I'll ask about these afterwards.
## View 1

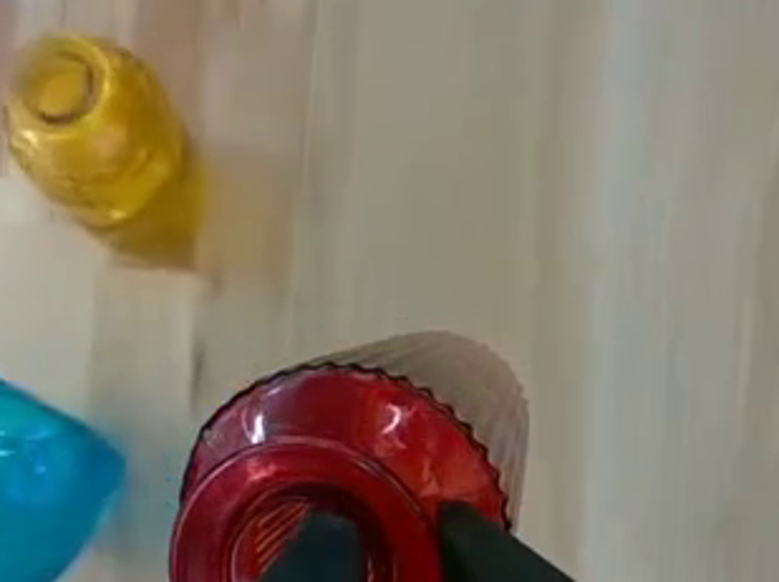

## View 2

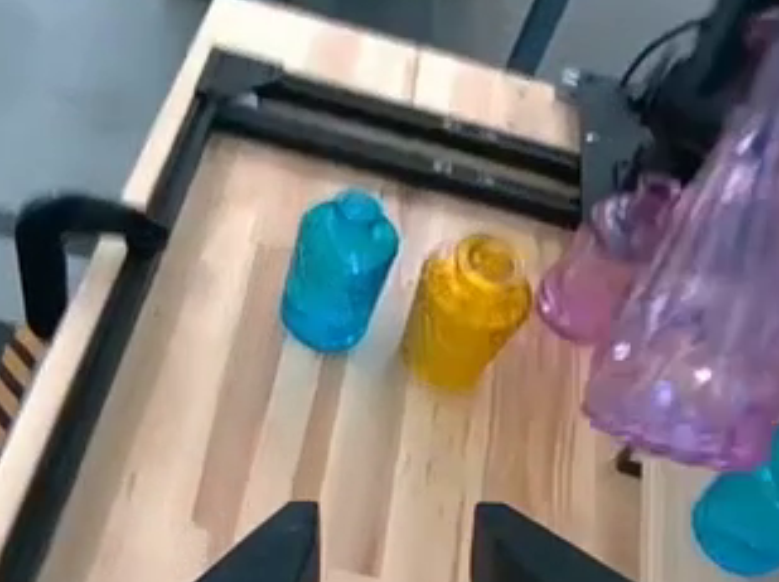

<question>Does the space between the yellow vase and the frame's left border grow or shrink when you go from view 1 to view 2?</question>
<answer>grow</answer>
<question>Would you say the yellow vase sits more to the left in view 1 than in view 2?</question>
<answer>yes</answer>
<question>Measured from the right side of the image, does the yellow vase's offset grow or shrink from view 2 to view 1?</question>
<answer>grow</answer>
